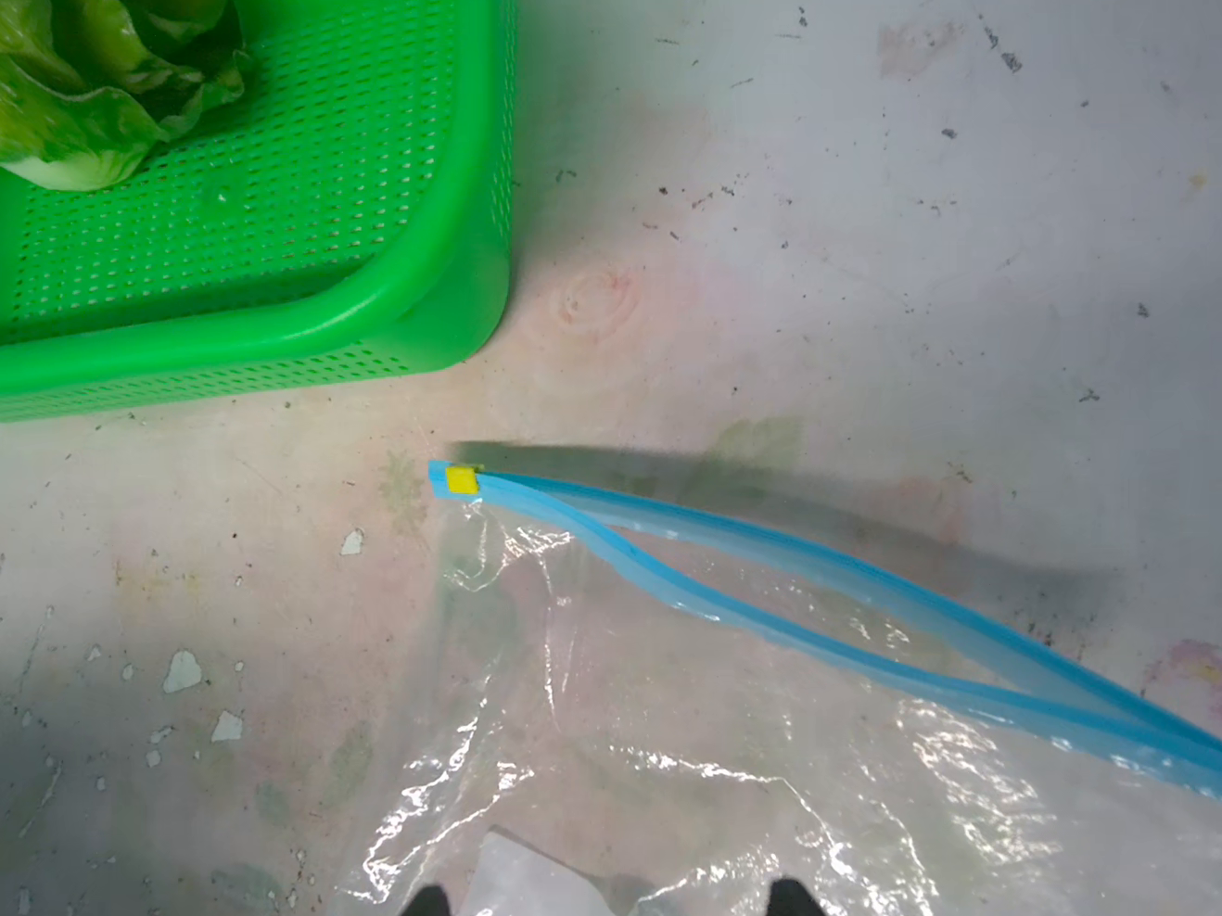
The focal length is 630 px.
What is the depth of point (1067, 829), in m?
0.19
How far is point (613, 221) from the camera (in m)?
0.26
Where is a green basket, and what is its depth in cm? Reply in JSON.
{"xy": [299, 250], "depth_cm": 29.7}
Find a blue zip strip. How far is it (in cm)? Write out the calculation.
Location: (1089, 714)
Endpoints: (857, 671), (893, 575)
Apparent span = √((893 - 857)² + (671 - 575)²) = 103 px
Physical span ≈ 3.3 cm
Distance = focal length × physical span / apparent span = 630 × 3.3 / 103 = 20.2 cm
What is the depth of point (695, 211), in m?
0.25
